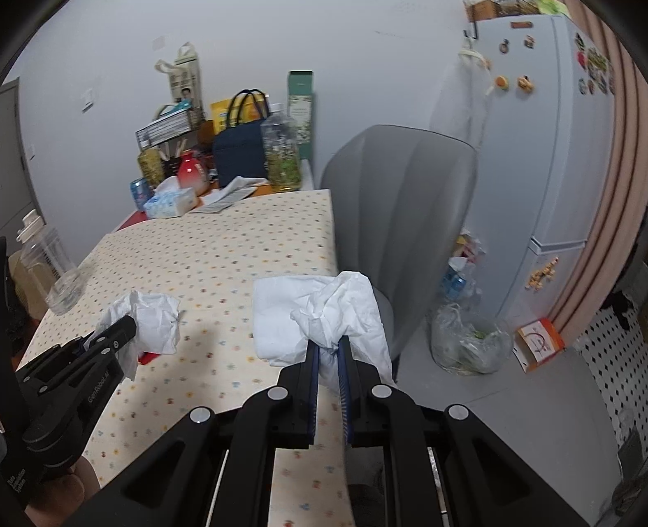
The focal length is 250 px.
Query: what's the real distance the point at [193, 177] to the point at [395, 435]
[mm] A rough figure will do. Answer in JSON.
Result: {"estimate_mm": 770}
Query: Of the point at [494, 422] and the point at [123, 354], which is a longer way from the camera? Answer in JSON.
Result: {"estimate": "point at [494, 422]"}
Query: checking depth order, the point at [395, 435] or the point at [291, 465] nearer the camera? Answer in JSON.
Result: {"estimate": "point at [395, 435]"}
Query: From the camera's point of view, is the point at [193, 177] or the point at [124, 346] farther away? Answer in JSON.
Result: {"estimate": "point at [193, 177]"}
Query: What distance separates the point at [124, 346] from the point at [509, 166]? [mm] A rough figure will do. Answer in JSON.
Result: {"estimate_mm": 1115}
